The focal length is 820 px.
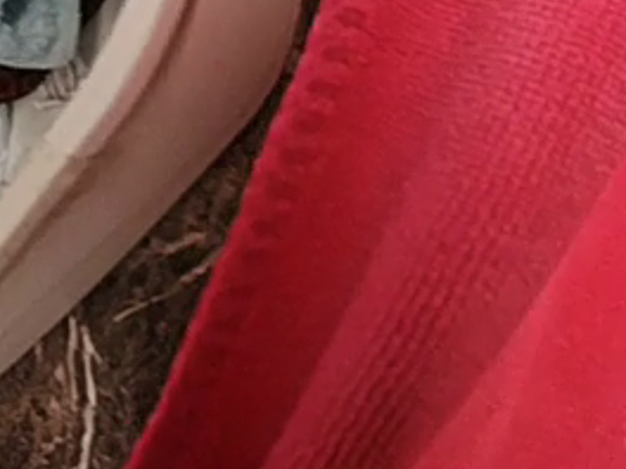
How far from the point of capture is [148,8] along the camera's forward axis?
140mm

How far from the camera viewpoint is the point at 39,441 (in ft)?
0.92

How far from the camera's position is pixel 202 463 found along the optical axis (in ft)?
0.28

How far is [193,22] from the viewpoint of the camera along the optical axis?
158 millimetres

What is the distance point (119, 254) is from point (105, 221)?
45mm

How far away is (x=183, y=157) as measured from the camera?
0.668 feet

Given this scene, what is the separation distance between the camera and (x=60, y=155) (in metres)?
0.15

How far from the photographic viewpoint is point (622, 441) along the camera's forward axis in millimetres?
147

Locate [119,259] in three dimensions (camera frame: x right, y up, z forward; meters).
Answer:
(-0.062, -0.008, 0.256)

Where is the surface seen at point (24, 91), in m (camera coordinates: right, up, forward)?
(-0.099, 0.050, 0.265)

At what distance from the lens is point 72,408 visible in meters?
0.27

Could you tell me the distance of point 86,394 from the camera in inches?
10.48

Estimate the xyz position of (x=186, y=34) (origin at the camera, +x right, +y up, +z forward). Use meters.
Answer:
(-0.025, 0.040, 0.158)
